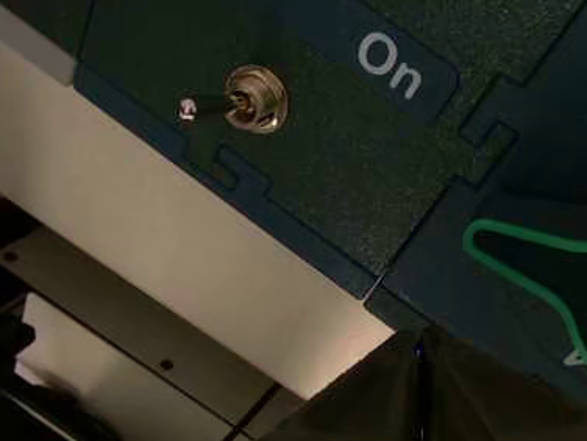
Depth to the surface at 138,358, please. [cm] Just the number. 49.8
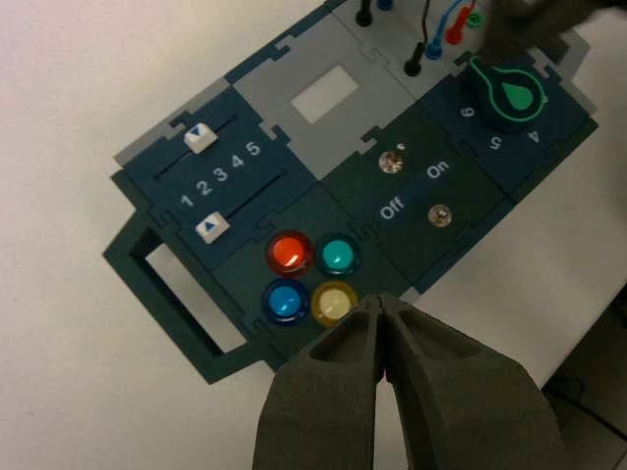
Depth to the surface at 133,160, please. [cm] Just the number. 31.1
